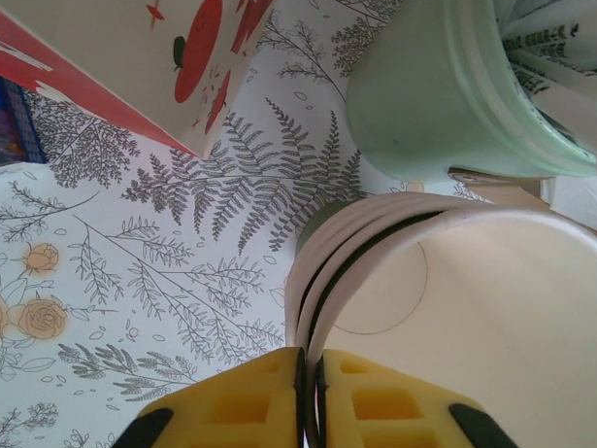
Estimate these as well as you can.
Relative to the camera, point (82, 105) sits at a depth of 172 millimeters.
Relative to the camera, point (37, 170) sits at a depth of 234 millimeters.
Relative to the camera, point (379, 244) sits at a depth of 82 millimeters.
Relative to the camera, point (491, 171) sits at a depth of 154 millimeters.
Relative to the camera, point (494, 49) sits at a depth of 100 millimeters.
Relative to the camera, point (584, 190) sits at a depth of 222 millimeters.
